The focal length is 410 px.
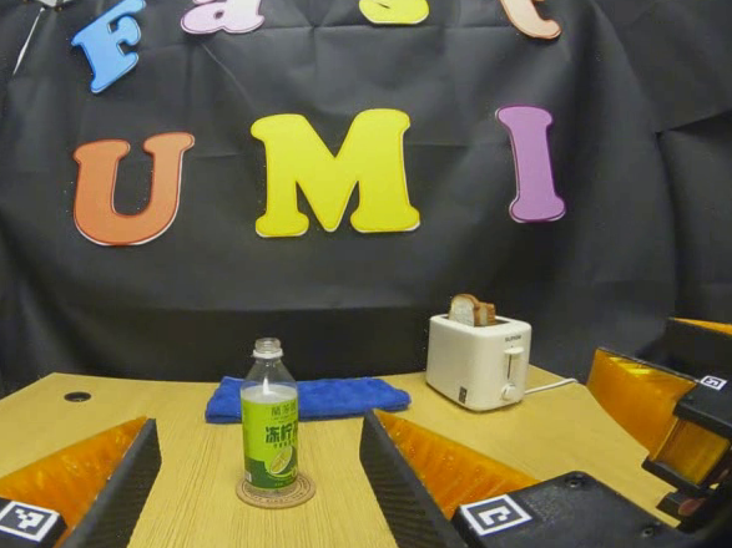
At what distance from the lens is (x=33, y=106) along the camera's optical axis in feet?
2.274

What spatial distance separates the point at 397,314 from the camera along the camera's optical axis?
83.1cm

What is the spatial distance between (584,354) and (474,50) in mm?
885

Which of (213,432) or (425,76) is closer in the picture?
(213,432)

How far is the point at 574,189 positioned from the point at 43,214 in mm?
1298

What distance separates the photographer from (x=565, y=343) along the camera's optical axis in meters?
0.861

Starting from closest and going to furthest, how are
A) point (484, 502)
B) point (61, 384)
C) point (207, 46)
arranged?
point (484, 502) < point (61, 384) < point (207, 46)

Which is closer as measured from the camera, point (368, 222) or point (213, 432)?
point (213, 432)

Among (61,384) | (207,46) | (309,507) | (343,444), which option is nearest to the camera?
(309,507)

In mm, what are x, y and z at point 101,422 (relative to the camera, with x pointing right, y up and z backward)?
(-393, -277, -481)

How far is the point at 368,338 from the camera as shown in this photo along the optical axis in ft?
2.690

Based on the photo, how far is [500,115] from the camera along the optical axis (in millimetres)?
878

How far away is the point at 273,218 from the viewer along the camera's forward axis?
30.74 inches

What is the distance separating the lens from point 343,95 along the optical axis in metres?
0.822

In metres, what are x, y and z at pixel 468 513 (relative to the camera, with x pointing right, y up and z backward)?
(0.030, -0.065, -0.079)

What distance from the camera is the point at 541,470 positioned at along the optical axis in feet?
1.316

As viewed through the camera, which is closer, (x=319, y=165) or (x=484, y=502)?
(x=484, y=502)

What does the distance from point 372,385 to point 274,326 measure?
0.237m

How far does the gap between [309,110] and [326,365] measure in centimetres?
62.4

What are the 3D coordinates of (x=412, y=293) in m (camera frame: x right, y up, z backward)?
(0.098, -0.046, -0.833)

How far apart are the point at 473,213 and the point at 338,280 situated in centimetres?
34.2

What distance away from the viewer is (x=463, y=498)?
97 mm

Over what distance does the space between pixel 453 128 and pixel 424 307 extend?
0.463 m
